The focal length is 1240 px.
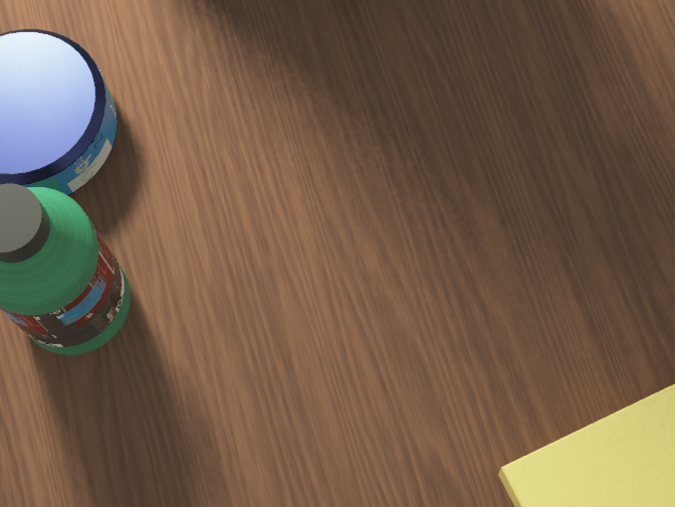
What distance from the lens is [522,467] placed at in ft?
1.801

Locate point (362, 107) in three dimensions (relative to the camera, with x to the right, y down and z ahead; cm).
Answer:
(1.3, -7.4, 63.4)

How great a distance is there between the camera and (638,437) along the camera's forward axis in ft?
1.808

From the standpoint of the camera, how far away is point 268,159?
627mm

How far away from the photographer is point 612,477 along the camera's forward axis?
546 mm

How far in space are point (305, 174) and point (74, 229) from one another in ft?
0.458

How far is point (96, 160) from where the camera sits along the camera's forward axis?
61.7 cm

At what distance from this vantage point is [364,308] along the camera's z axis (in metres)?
0.598

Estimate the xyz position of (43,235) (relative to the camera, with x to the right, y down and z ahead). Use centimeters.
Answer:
(-12.0, -0.7, 50.6)

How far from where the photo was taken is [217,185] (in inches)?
24.56

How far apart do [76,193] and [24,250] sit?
12.9 cm

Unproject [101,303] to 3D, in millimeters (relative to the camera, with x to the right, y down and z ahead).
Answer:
(-107, 23, 564)

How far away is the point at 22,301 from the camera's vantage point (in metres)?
0.522

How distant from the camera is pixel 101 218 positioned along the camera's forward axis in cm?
62.1

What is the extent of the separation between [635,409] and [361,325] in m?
0.132
